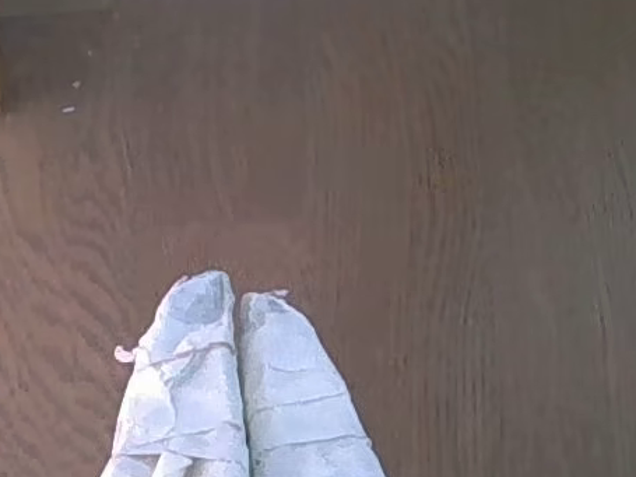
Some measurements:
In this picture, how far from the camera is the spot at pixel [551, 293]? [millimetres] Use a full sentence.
The spot at pixel [551, 293] is at a depth of 697 mm.
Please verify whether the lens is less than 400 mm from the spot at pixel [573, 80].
No
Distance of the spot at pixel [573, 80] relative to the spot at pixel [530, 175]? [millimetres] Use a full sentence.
In the real scene, the spot at pixel [530, 175] and the spot at pixel [573, 80] are separated by 84 mm, point to point.
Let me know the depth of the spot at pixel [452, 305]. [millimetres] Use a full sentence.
The image puts the spot at pixel [452, 305] at a depth of 687 mm.
